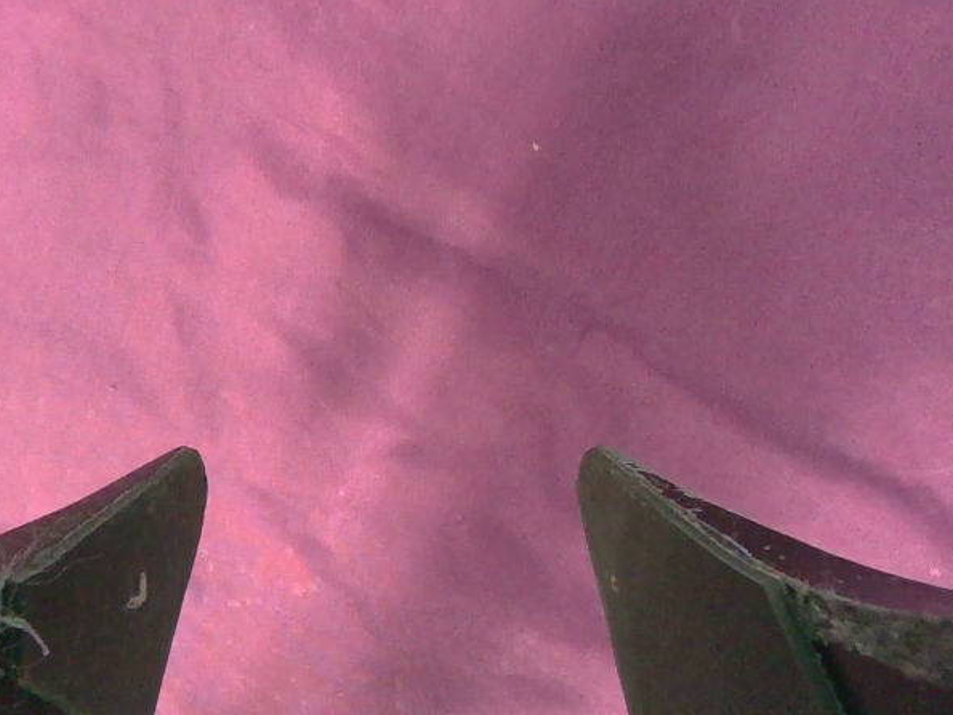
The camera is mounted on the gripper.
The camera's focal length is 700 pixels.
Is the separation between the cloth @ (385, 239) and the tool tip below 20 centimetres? yes
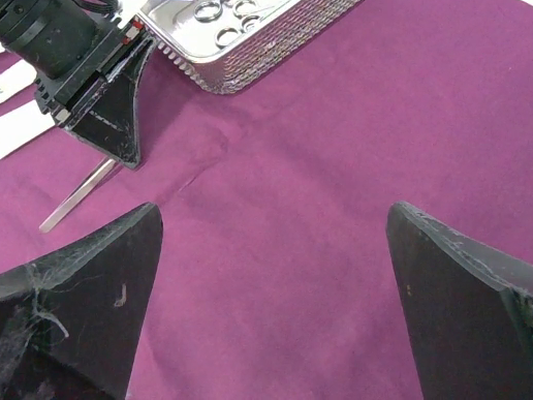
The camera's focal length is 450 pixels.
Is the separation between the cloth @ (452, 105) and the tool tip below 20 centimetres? no
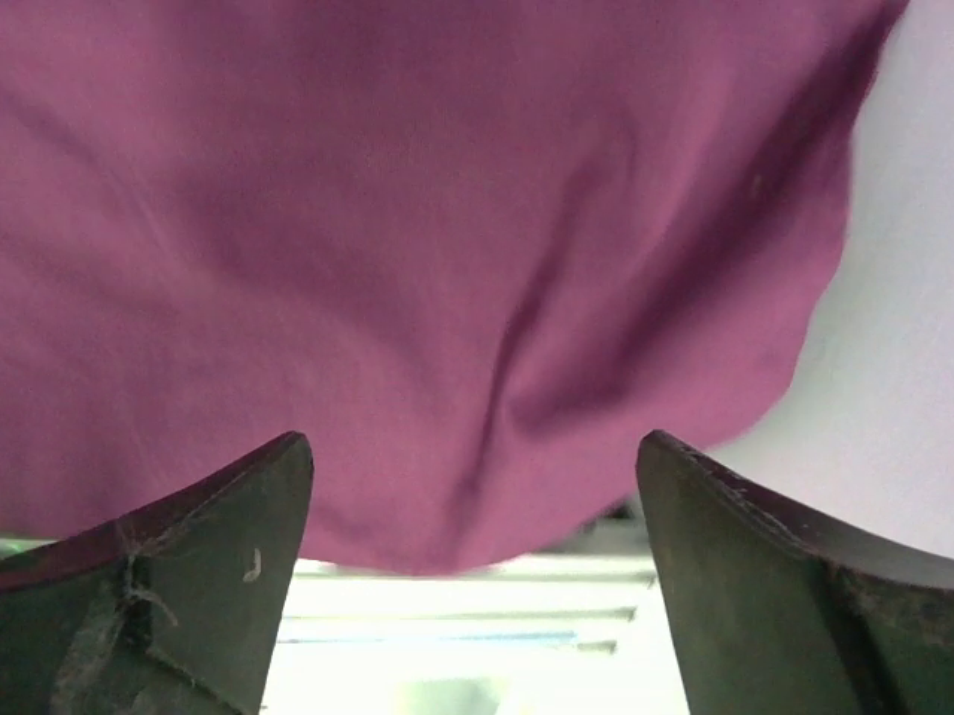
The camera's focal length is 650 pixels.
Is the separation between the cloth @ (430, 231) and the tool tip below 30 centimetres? yes
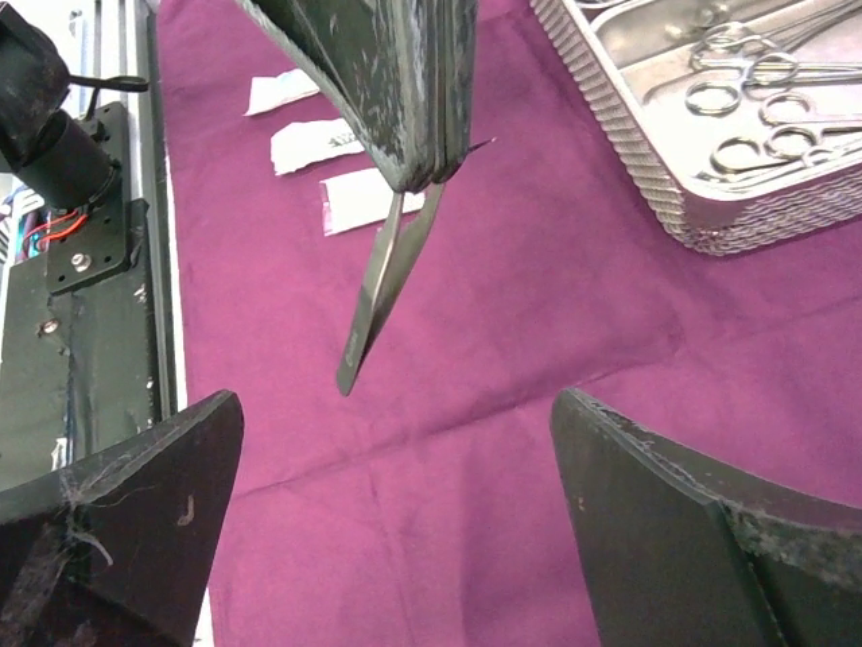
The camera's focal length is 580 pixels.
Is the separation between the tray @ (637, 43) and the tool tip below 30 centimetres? no
